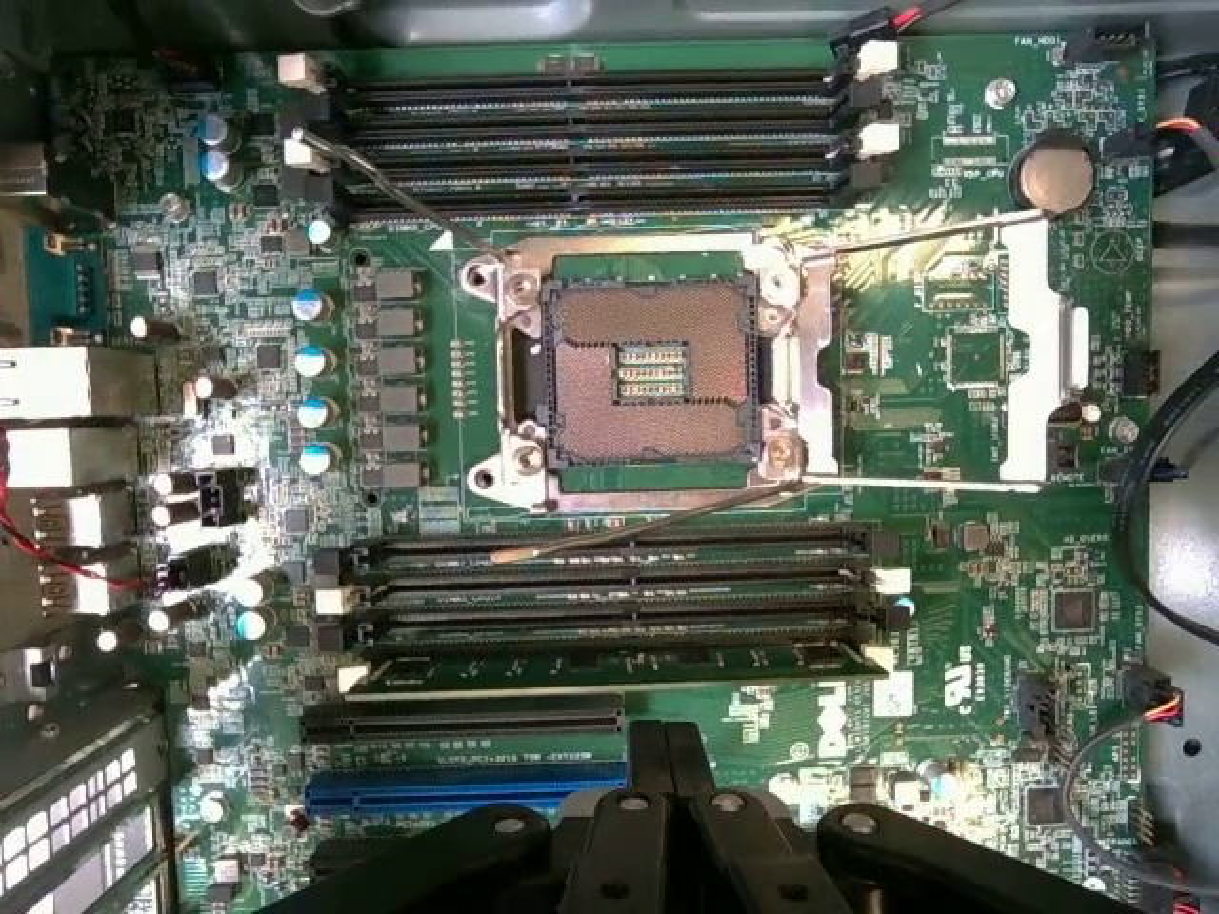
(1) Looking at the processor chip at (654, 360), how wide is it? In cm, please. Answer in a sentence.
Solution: A gripper closing on the processor chip at (654, 360) needs an opening of about 5.7 cm.
